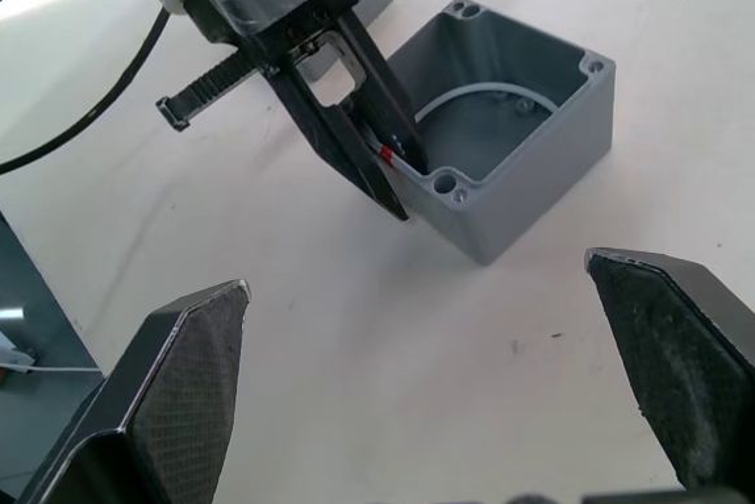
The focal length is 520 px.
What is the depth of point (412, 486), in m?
0.16
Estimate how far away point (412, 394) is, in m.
0.18
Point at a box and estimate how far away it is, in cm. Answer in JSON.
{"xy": [535, 196], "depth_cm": 18.1}
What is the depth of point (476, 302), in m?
0.19
